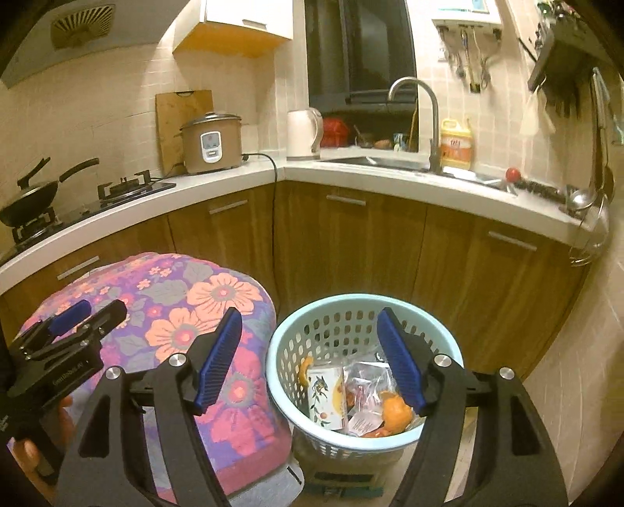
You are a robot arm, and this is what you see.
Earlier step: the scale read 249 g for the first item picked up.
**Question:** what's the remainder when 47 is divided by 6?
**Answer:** 5

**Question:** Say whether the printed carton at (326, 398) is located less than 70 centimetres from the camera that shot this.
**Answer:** Yes.

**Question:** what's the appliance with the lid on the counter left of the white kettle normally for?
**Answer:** cooking rice

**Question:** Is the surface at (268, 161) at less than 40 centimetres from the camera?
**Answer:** No.

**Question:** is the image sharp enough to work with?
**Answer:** Mostly yes, it's a bit soft and grainy but the main objects are easy to make out.

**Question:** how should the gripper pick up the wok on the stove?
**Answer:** by the handle, keeping it level

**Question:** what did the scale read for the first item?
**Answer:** It read 249 g.

